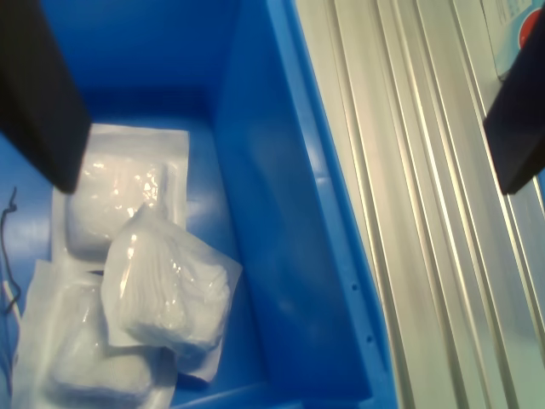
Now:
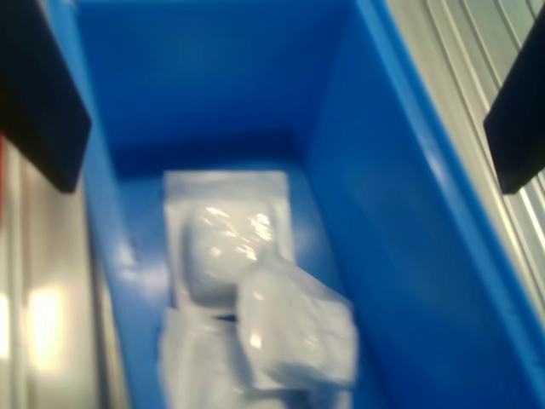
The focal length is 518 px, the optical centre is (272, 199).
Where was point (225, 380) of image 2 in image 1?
[86, 334]
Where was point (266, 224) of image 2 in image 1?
[156, 182]
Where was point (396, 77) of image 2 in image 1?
[277, 46]
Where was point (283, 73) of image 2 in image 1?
[183, 29]
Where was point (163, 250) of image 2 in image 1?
[47, 201]
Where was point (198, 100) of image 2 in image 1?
[92, 48]
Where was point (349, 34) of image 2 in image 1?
out of view
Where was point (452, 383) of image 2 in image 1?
[305, 353]
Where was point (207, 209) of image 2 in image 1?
[93, 163]
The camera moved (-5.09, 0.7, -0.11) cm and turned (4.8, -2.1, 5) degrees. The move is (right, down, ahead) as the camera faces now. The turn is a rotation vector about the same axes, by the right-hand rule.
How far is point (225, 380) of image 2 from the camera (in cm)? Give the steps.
Match in image 1: (86, 334)
Lens distortion: small
Without the rotation = (86, 334) rotated by (-4.8, 2.1, -5) degrees = (117, 395)
Parallax in x = 117 − 225 = -108 px
Pixels from centre = 117 − 272 = -155 px
Depth = (focal length × move right − pixels from centre × move ahead) / parallax = (518 × (-5.09) − (-155) × (-0.11)) / (-108) = (-2636.62 − 17.05) / (-108) = -2653.67 / (-108) = 24.6 cm
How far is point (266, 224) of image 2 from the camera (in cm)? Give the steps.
Match in image 1: (156, 182)
Lens distortion: small
Without the rotation = (156, 182) rotated by (-4.8, 2.1, -5) degrees = (176, 235)
Parallax in x = 176 − 266 = -90 px
Pixels from centre = 176 − 272 = -96 px
Depth = (focal length × move right − pixels from centre × move ahead) / parallax = (518 × (-5.09) − (-96) × (-0.11)) / (-90) = (-2636.62 − 10.56) / (-90) = -2647.18 / (-90) = 29.4 cm
